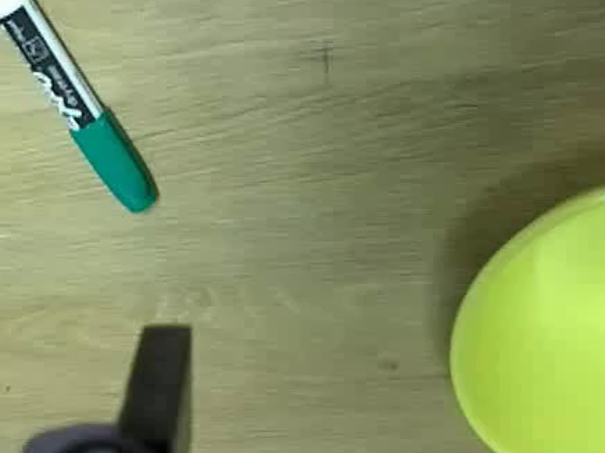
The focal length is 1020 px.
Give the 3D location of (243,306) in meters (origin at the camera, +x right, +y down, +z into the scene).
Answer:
(-0.031, 0.042, 0.526)

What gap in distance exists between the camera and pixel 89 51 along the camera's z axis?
0.459 m

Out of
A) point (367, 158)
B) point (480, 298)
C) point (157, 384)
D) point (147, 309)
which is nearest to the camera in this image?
point (157, 384)

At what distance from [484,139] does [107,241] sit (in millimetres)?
191

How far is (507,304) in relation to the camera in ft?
1.613

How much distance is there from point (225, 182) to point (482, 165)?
0.121 m

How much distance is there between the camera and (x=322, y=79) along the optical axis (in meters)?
0.462

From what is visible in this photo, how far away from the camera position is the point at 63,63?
45.3 cm

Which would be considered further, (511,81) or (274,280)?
(274,280)

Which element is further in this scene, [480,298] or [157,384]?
[480,298]

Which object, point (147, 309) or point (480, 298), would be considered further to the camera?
point (147, 309)

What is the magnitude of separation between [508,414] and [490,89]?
150mm

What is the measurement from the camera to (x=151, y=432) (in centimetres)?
12.5

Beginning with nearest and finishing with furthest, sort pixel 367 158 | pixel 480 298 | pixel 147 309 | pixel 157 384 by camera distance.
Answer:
pixel 157 384
pixel 480 298
pixel 367 158
pixel 147 309

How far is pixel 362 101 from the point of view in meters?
0.467

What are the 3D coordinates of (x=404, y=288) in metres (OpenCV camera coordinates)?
(0.051, 0.032, 0.517)

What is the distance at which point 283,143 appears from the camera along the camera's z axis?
479 millimetres

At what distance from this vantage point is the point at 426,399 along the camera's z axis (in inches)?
21.79

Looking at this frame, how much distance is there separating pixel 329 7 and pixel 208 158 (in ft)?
0.304

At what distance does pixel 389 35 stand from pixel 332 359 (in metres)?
0.181

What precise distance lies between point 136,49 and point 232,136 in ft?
0.195

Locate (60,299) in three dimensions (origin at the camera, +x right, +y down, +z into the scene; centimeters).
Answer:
(-12.8, 3.9, 52.7)

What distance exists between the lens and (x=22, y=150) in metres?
0.486
